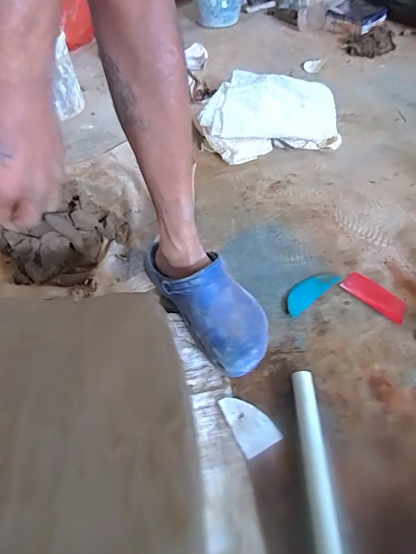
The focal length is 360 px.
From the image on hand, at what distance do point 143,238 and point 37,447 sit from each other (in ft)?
1.42

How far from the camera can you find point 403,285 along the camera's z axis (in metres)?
0.62

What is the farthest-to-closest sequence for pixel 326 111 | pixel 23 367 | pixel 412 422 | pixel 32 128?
pixel 326 111 > pixel 412 422 > pixel 23 367 > pixel 32 128

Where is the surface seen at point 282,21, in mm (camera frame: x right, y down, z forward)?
(292, -997, 1409)

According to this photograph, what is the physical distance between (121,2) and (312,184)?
21.97 inches

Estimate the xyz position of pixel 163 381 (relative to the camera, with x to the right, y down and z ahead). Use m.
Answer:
(-0.048, 0.113, 0.392)

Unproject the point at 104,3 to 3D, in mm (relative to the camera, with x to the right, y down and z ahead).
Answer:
(-99, -263, 347)

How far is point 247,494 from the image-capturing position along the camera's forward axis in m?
0.44

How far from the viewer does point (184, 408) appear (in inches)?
14.94

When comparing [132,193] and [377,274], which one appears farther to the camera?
[132,193]

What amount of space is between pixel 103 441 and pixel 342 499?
30.3cm

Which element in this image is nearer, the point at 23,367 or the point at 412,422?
the point at 23,367

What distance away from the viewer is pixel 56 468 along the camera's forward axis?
0.33m

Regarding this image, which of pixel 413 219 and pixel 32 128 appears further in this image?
pixel 413 219

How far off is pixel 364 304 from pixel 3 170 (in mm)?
539

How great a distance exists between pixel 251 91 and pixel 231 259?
0.49 meters

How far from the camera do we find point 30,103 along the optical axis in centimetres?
29.0

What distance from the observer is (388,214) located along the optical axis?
73.0cm

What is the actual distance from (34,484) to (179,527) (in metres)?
0.14

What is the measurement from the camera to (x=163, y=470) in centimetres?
33.9

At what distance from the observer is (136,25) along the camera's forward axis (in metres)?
0.36

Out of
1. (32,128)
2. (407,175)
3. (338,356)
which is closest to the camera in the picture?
(32,128)

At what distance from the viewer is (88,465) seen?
332 millimetres
